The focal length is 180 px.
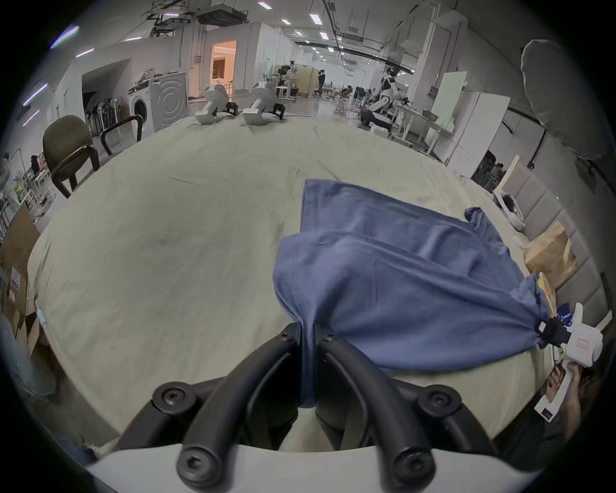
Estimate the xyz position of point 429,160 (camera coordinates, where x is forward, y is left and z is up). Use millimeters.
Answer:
(715, -609, 437)

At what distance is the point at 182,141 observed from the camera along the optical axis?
409 millimetres

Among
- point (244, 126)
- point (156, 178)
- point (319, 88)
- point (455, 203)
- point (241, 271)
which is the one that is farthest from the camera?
point (319, 88)

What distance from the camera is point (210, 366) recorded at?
123 mm

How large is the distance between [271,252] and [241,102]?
17.661ft

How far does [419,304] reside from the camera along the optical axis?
16.2 cm

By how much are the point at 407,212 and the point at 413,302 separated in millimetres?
180

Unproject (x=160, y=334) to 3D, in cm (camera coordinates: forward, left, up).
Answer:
(12.6, 14.4, -8.5)

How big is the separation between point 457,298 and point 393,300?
4.19 inches

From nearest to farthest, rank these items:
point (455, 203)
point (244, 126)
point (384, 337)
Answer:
1. point (384, 337)
2. point (455, 203)
3. point (244, 126)

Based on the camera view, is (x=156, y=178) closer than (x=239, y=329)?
No

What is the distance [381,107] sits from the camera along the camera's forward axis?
290.5 cm

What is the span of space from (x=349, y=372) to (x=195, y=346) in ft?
0.47

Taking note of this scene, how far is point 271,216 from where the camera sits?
249mm

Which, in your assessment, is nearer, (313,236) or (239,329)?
(239,329)

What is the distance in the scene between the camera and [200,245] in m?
0.20

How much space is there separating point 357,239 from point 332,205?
3.44 inches

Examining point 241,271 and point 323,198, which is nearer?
point 241,271

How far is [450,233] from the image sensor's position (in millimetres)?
256

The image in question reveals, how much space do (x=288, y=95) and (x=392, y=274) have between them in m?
5.79

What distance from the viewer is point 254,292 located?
0.18 metres

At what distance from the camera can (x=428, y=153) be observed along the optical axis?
2924 mm

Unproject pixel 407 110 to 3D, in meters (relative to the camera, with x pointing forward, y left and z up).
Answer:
(2.731, -2.094, 2.870)
